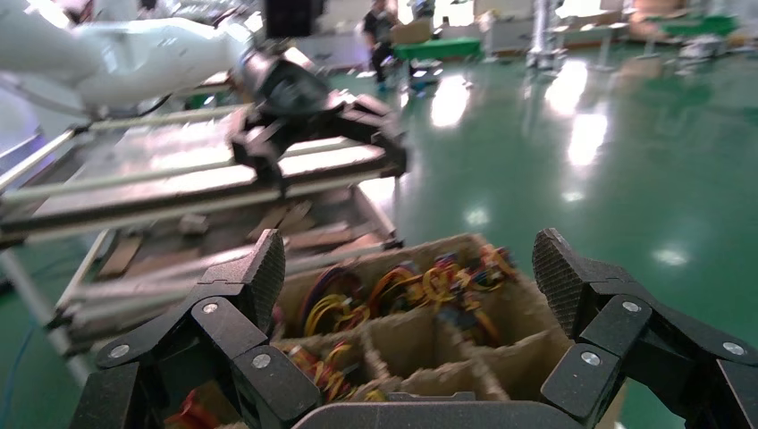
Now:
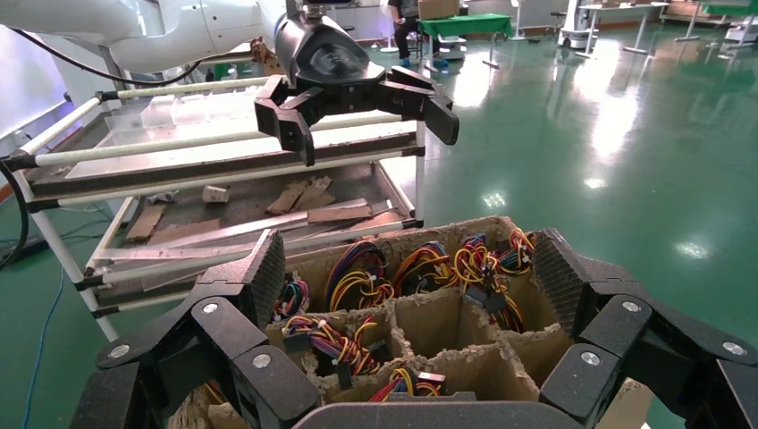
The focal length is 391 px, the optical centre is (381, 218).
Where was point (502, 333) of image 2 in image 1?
[476, 350]
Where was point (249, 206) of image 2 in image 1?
[229, 234]
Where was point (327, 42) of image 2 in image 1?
[289, 74]
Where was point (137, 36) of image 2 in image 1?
[105, 72]
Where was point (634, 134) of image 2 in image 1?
[605, 147]
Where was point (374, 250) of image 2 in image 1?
[348, 274]
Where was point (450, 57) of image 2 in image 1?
[424, 80]
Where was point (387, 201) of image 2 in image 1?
[367, 224]
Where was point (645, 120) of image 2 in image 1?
[615, 133]
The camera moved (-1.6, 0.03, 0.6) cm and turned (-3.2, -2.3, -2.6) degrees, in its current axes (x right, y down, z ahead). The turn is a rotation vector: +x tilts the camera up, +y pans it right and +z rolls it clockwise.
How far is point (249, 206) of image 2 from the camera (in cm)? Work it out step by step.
Same point in image 1: (229, 234)
Lens distortion: small
With the camera's turn undone = (229, 234) rotated by (3.2, 2.3, 2.6) degrees = (247, 206)
Disparity in x = 247 - 249 = -2 px, too small to triangulate
Depth ~ 174.9 cm
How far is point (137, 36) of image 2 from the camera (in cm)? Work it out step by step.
Same point in image 1: (105, 72)
Lens distortion: small
With the camera's turn undone = (105, 72) rotated by (3.2, 2.3, 2.6) degrees = (129, 39)
Disparity in x = 129 - 137 = -8 px, too small to triangulate
Depth ~ 46.9 cm
